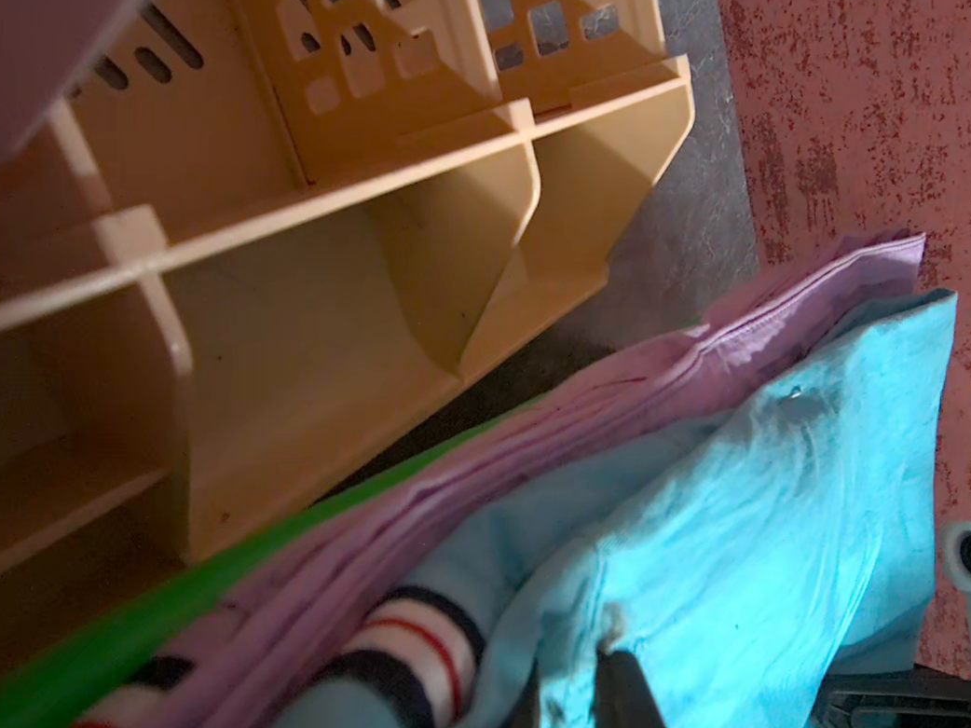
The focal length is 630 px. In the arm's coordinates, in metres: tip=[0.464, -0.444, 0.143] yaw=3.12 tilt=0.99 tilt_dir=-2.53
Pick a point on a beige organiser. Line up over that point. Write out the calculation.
Beige organiser: pixel (453, 82)
Going straight down, the gripper lands at: (569, 681)
Offset right in the image ≈ 0.026 m, after correcting for the viewing angle (in raw pixels, the point is left of the landing spot)
Offset up in the image ≈ 0.111 m
Image right, in the arm's axes = (cos(yaw), sin(yaw)) = (cos(3.12), sin(3.12)) = (-1.000, 0.022)
Image up, in the arm's axes = (-sin(yaw), cos(yaw)) = (-0.022, -1.000)
Move = offset right × image right + offset up × image up = 0.026 × (-1.000, 0.022) + 0.111 × (-0.022, -1.000) = (-0.028, -0.110) m
Target = tip + move = (0.464, -0.444) + (-0.028, -0.110) = (0.436, -0.554) m
Length of the move = √((-0.028)² + (-0.110)²) = 0.114 m
Lined up already (within 0.02 m)? 0.114 ≥ 0.02, so no
